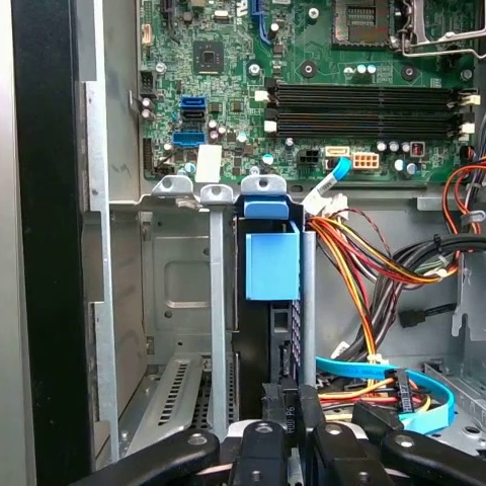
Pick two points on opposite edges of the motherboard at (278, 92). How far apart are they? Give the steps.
Real size ≈ 23.8 cm
Endpoints: (140, 92), (472, 92)
Size in the image = 472 - 140 = 332 px
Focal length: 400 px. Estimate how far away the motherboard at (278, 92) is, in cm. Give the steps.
Distance from the camera = focal length * real size / size in the image = 400 * 23.8 / 332 = 28.7 cm
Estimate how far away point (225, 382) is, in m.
0.164
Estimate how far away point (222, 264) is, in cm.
16.0
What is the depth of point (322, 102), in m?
0.289
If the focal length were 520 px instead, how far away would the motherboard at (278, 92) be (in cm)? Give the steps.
Distance from the camera = focal length * real size / size in the image = 520 * 23.8 / 332 = 37.3 cm
